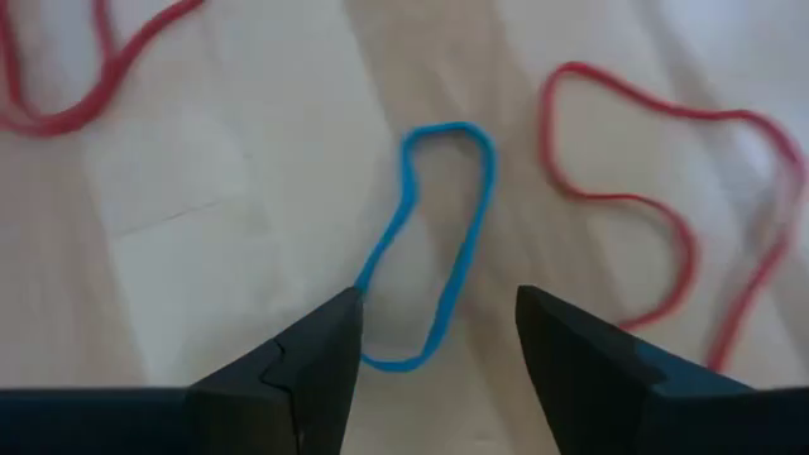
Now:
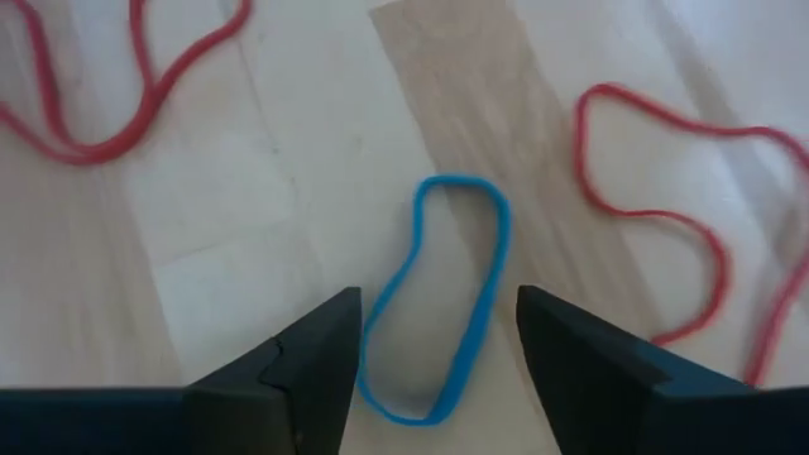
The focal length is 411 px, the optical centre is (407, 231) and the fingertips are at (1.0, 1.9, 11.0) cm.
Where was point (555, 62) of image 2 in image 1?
[526, 41]
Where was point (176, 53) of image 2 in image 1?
[138, 25]
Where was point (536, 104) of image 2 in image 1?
[505, 84]
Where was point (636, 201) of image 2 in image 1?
[605, 185]
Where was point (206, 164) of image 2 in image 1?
[165, 138]
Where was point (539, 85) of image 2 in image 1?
[508, 64]
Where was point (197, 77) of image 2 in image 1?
[159, 50]
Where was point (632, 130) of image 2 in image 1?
[603, 112]
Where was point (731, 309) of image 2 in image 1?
[697, 297]
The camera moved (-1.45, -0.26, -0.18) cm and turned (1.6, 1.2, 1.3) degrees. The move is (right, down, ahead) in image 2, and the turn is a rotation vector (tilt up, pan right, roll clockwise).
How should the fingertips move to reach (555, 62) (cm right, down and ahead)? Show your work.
Same point in image 1: (526, 41)
Lens distortion: small
Corrected for the turn = (526, 41) rotated by (-1.6, -1.2, -1.3) degrees = (511, 53)
Parallax in x = 511 - 555 = -44 px
Pixels from centre = 511 - 407 = 104 px
Depth = (focal length × move right - pixels from centre × move ahead) / parallax = (411 × (-1.45) - 104 × (-0.18)) / (-44) = (-595.95 - (-18.72)) / (-44) = -577.23 / (-44) = 13.1 cm
Right of the camera = (x - centre x) × depth / focal length = (555 - 407) × 13.1 / 411 = 4.7 cm
Down from the camera = (y - centre y) × depth / focal length = (62 - 231) × 13.1 / 411 = -5.4 cm
From the fingertips = (right, down, depth) - fingertips = (4.7, -5.4, 13.1) - (1.0, 1.9, 11.0) = (3.7, -7.3, 2.1) cm
Between the fingers? no
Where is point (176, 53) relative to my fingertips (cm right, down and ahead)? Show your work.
Same point in image 1: (138, 25)
Lens distortion: small
Corrected for the turn = (138, 25) rotated by (-1.6, -1.2, -1.3) degrees = (125, 43)
Parallax in x = 125 - 176 = -51 px
Pixels from centre = 125 - 407 = -282 px
Depth = (focal length × move right - pixels from centre × move ahead) / parallax = (411 × (-1.45) - (-282) × (-0.18)) / (-51) = (-595.95 - 50.76) / (-51) = -646.71 / (-51) = 12.7 cm
Right of the camera = (x - centre x) × depth / focal length = (176 - 407) × 12.7 / 411 = -7.1 cm
Down from the camera = (y - centre y) × depth / focal length = (53 - 231) × 12.7 / 411 = -5.5 cm
From the fingertips = (right, down, depth) - fingertips = (-7.1, -5.5, 12.7) - (1.0, 1.9, 11.0) = (-8.1, -7.4, 1.7) cm
Between the fingers? no
